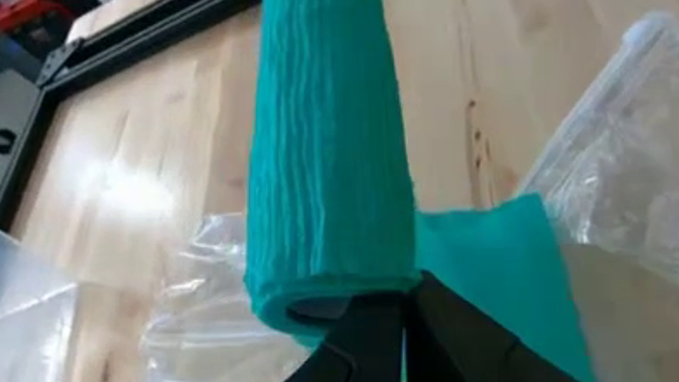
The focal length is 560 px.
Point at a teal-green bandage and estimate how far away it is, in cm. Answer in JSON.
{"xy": [329, 194], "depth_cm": 10.5}
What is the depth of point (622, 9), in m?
0.352
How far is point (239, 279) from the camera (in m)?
0.398
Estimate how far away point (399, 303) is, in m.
0.090
